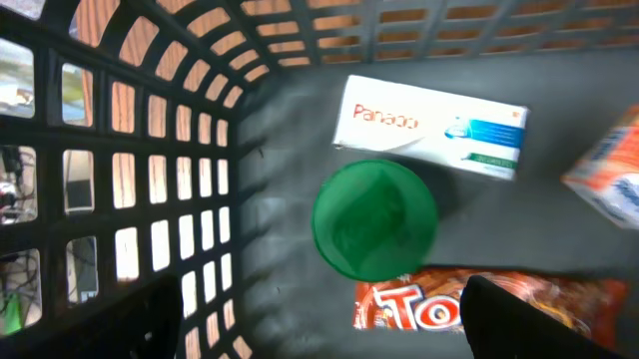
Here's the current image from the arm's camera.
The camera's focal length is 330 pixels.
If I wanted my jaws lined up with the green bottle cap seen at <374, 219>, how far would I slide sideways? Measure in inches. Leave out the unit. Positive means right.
1.1
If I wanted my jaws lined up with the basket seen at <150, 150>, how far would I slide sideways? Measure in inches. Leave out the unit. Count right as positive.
-3.4
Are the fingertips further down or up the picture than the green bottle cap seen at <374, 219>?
down
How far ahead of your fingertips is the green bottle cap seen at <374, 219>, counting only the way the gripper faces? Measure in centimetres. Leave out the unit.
6.6
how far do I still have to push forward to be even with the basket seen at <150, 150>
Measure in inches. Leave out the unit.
3.2
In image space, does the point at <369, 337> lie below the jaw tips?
yes
